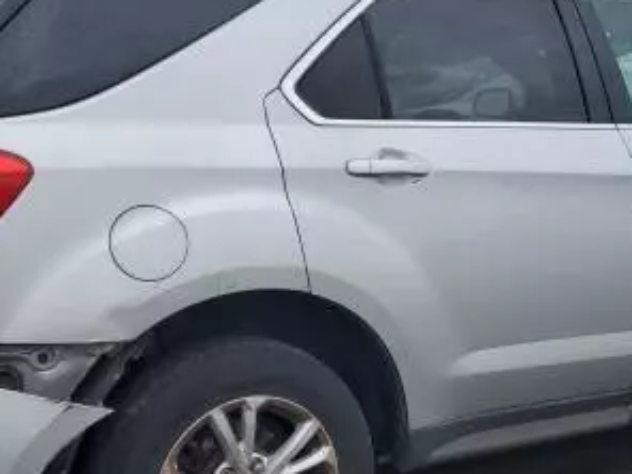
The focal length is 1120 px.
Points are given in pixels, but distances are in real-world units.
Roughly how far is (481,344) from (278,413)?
2.00 feet

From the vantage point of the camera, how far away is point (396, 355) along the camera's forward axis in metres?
2.90

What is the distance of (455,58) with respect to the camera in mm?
3135

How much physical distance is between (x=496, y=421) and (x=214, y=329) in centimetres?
89

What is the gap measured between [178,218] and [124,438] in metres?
0.52

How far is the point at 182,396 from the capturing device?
2617 mm

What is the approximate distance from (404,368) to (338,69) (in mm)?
793

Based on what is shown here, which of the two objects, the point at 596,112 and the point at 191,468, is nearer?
the point at 191,468

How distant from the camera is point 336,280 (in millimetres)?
2767

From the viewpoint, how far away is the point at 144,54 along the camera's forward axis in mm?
2748

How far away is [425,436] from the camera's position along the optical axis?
9.91 ft

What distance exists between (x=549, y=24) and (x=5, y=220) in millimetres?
1704

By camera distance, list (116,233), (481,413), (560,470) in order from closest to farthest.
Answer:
(116,233)
(481,413)
(560,470)

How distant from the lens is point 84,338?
2.51 m

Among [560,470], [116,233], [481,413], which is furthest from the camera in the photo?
[560,470]

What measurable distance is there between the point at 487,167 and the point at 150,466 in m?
1.18

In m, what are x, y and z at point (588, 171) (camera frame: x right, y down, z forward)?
(0.77, -0.19, 3.16)

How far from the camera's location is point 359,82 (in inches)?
116

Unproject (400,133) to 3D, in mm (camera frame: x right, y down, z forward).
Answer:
(220, -268, 2927)

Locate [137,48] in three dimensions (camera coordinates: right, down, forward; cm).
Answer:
(-42, -45, 275)

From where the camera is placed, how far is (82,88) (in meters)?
2.66

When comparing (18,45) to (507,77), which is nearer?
(18,45)
